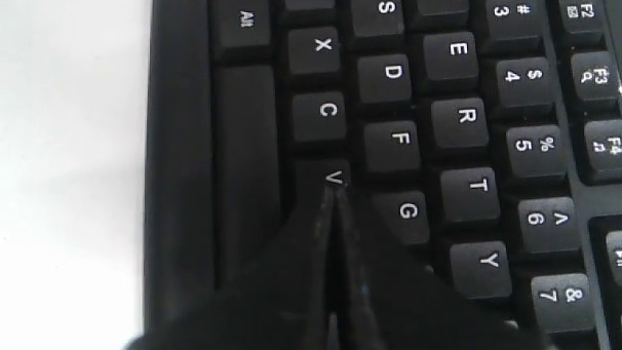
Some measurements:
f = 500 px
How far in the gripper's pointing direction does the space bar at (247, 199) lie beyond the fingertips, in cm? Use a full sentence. Along where the gripper points, the separation between its tips and the space bar at (247, 199) is 1.7 centimetres.
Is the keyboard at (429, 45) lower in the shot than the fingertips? No.
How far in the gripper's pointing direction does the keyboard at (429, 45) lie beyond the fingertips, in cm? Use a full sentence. Along where the gripper points, the separation between its tips and the keyboard at (429, 45) is 3.7 centimetres.
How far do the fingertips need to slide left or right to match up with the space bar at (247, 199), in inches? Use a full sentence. The lateral offset of the space bar at (247, 199) from the gripper fingertips is 0.9 inches to the left.
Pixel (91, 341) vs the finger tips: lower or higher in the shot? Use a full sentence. In the shot, pixel (91, 341) appears lower than the finger tips.
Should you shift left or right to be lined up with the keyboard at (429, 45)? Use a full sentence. To line up with the keyboard at (429, 45), the gripper must shift right.
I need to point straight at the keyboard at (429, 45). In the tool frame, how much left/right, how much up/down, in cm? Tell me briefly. It's 2.7 centimetres to the right and 4.0 centimetres up.
